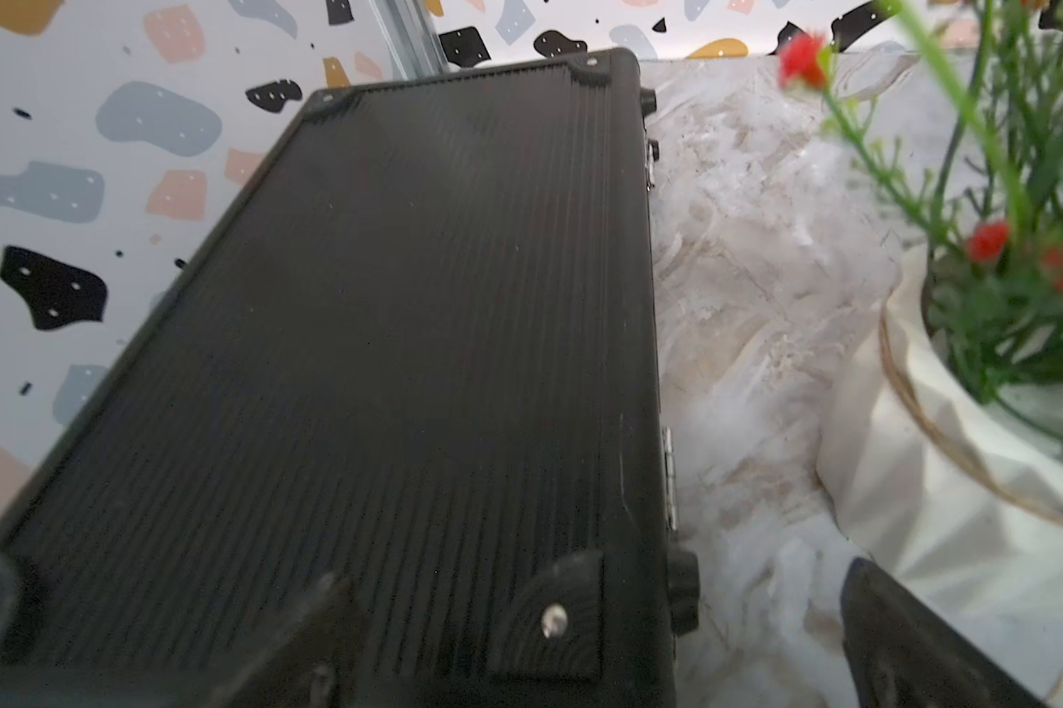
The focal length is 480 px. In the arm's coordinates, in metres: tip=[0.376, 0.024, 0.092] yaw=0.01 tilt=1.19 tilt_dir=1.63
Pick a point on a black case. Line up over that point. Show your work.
Black case: at (369, 354)
Spot straight below the gripper: (609, 607)
Offset right in the picture ≈ -0.081 m
Offset up in the picture ≈ 0.073 m
Picture right, in the arm's axes = (cos(yaw), sin(yaw)) = (cos(0.01), sin(0.01)) = (1.000, 0.010)
Picture up, in the arm's axes = (-sin(yaw), cos(yaw)) = (-0.010, 1.000)
Move = offset right × picture right + offset up × picture up = -0.081 × (1.000, 0.010) + 0.073 × (-0.010, 1.000) = (-0.082, 0.072) m
Target = tip + move = (0.376, 0.024) + (-0.082, 0.072) = (0.294, 0.096) m
Distance to move = √((-0.082)² + 0.072²) = 0.109 m
Already lined up (within 0.02 m)? 0.109 ≥ 0.02, so no
